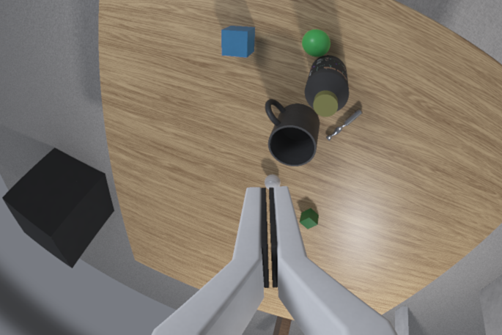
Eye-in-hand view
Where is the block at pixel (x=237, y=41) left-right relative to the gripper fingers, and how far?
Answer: Left 1.5 inches
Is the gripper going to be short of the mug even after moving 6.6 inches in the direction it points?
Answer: Yes
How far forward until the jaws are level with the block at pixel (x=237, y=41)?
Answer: 13.9 inches
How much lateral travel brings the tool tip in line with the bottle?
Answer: Right 3.1 inches
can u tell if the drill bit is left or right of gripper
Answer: Right
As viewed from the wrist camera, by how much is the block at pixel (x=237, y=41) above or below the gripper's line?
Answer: Up 1.3 inches
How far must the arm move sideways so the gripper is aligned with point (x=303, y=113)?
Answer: Right 2.6 inches
